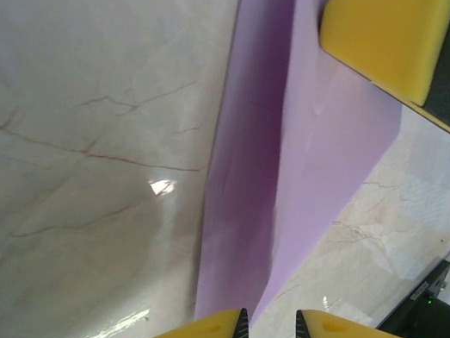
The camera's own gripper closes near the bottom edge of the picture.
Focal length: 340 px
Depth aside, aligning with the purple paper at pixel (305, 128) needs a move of 0.013 m to the right and 0.041 m up.
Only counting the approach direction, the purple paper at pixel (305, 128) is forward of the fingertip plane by 0.054 m.
